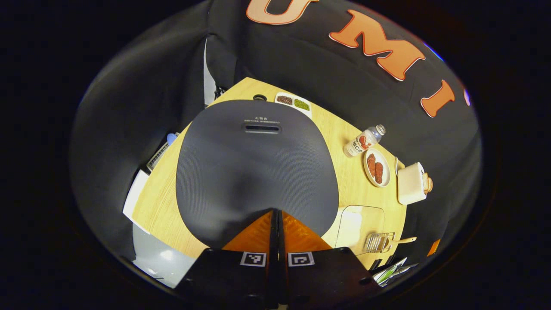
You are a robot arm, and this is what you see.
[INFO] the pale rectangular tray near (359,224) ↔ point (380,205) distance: 17.3 cm
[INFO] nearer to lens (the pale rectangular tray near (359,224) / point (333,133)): the pale rectangular tray near (359,224)
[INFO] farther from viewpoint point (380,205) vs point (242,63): point (242,63)
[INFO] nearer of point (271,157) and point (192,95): point (271,157)
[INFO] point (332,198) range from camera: 16.3 cm
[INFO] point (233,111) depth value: 18.7 cm
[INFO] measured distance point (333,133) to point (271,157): 47.0 cm
